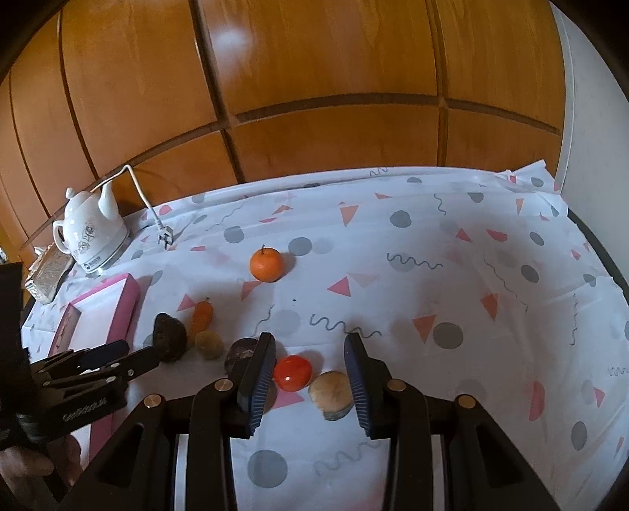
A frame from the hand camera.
Question: How distant is the surface at <238, 314> from the surface at <471, 337> (cm)? Answer in a sentence.
Answer: My estimate is 23.4 centimetres.

Question: Pick the nearer of the surface at <377, 164> and the surface at <363, 100>. Answer in a sentence.
Answer: The closer one is the surface at <363, 100>.

Question: what depth is the surface at <238, 314> at
Use cm. Tell me briefly.
Answer: Around 24.7 centimetres.

Question: How far apart, point to point, are the surface at <363, 100> and the surface at <168, 131> (cm)? Answer in a sentence.
Answer: The distance is about 35.9 centimetres.

Question: How much more distant than the surface at <471, 337> is the surface at <168, 131> (cm)? Tell me briefly.
Answer: 16.3 centimetres farther.

Question: Depth estimate for the surface at <280, 217>, please. Use cm. Tell me briefly.
Answer: About 33.0 centimetres.

Question: How far off is the surface at <358, 132> from whoever took this picture (cm)? Tell me briefly.
Answer: Estimated at 36.1 centimetres.

